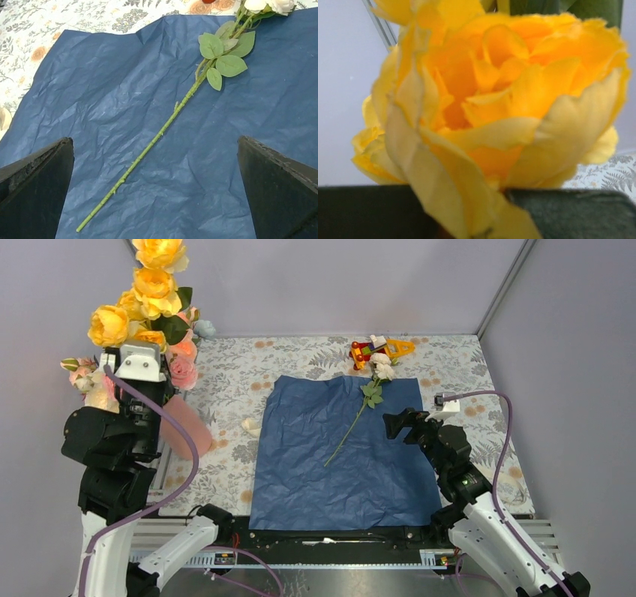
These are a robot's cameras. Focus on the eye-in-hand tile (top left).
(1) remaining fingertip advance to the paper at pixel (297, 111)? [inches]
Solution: about 5.0 in
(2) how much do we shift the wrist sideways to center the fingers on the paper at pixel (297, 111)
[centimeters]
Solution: right by 16.3 cm
